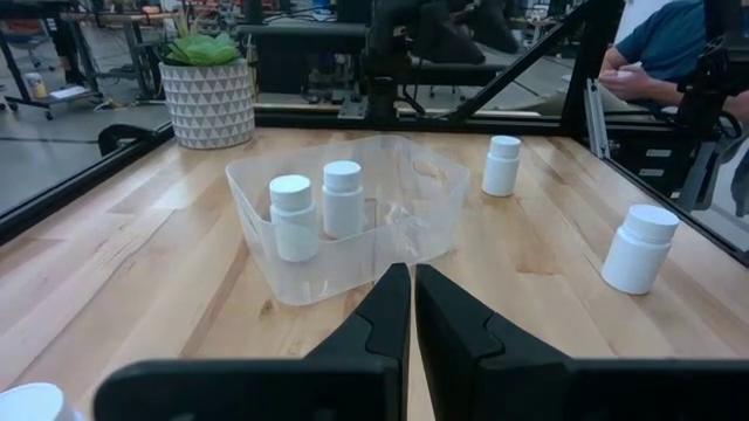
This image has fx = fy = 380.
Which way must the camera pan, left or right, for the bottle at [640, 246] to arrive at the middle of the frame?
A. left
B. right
B.
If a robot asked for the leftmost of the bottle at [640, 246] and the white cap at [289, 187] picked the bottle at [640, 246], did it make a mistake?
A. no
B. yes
B.
